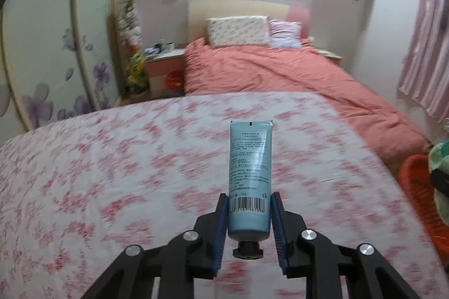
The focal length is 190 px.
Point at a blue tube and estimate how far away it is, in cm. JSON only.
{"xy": [250, 174], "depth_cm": 11.9}
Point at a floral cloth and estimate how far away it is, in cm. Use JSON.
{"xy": [110, 187], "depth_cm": 22.1}
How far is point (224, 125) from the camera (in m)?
0.343
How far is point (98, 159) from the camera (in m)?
0.256
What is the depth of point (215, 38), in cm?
165.9
